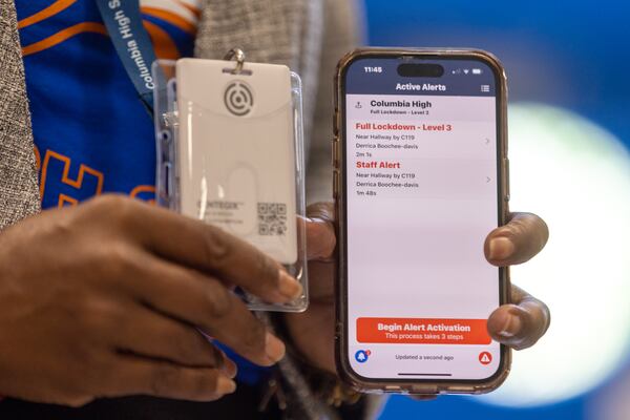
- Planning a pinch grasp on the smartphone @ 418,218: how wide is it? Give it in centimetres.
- 7.8cm
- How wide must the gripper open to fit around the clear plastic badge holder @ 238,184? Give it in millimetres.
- 59mm
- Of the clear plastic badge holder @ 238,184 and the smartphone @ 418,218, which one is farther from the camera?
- the smartphone
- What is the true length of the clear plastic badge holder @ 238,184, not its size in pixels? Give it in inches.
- 4.4in
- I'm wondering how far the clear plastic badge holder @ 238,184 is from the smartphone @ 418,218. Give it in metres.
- 0.124m
